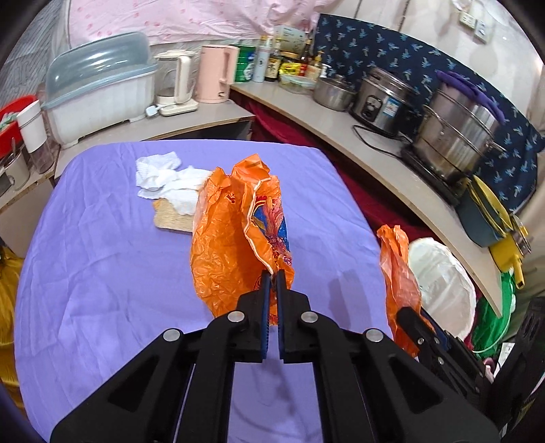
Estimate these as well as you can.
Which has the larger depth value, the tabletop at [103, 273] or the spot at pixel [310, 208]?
spot at pixel [310, 208]

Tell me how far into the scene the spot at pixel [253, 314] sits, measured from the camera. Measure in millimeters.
85

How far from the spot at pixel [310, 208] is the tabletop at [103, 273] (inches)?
14.4

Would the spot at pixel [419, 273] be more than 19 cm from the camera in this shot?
Yes

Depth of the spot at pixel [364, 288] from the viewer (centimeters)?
30.7

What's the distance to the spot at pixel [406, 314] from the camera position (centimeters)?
13.9

